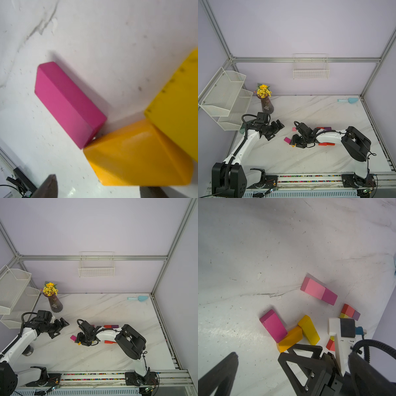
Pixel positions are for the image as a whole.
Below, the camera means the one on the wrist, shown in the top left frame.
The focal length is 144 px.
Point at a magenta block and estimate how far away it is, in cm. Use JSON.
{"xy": [68, 103], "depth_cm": 9.3}
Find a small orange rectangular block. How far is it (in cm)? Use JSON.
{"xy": [137, 154], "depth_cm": 7.2}
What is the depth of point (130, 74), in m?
0.075
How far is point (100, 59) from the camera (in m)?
0.083
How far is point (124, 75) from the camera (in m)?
0.077
